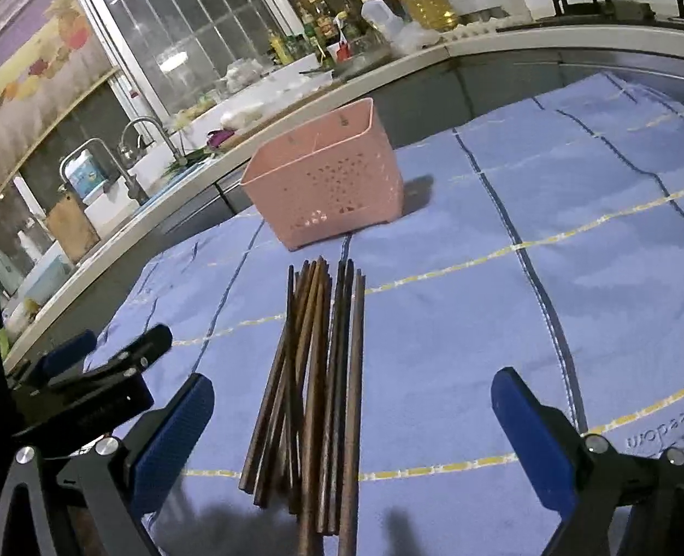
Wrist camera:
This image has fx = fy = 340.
Does the pink basket at [325, 193] or the chopsticks at [320, 378] sit farther from the camera?
the pink basket
Give the depth of the surface at [145, 385] relative to the camera. [centimeters] No need to be exact.
13 centimetres
What's the 3D distance the pink basket at [325, 193] to the chopsticks at [320, 378] in centimeters? No need to be exact.
19 centimetres
What's the range from the camera to the surface at [547, 113] in centimeters? No need to be exact.
38 centimetres
Figure out whether the surface at [457, 475] or the surface at [323, 218] is nearer the camera.
the surface at [457, 475]
Is it the case that the surface at [358, 338] lies farther from the camera than the surface at [81, 392]? (Y/N)
Y
What is the depth value of the surface at [229, 465] in centimeters? No need to be exact.
22 centimetres
